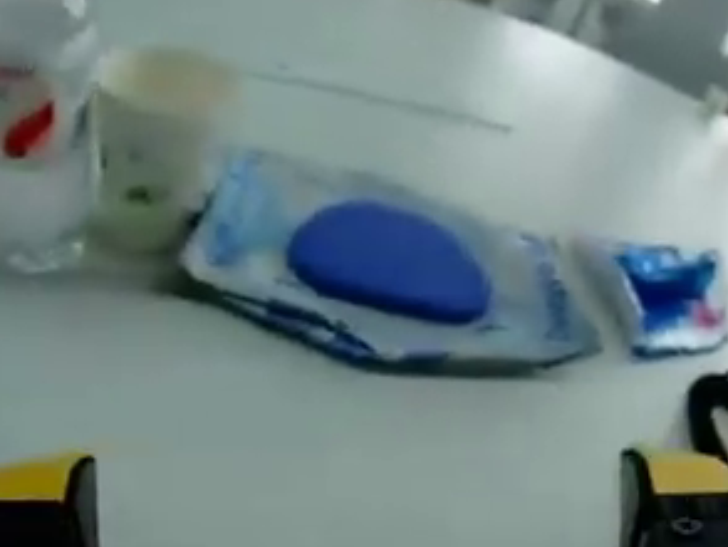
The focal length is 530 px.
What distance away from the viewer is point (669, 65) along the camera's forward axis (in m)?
2.401

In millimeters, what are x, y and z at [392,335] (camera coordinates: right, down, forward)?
(14, 29, 249)

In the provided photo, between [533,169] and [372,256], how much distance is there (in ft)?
0.801

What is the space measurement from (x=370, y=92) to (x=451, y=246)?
0.222m

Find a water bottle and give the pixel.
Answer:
(26, 92)

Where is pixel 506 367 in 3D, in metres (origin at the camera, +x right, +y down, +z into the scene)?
(0.072, 0.048, 0.259)

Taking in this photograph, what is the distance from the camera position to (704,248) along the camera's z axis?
0.466 meters

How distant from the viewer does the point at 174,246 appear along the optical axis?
0.248 m

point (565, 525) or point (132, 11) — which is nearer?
point (565, 525)

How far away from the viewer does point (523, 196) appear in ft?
1.333

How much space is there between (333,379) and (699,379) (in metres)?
0.246

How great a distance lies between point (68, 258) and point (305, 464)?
0.146 m

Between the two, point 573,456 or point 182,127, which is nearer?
point 182,127

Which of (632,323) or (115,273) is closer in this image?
(115,273)

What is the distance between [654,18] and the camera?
2464 mm

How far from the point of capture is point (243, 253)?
251 millimetres

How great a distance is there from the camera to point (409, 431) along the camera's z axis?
221 mm

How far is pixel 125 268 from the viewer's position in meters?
0.233
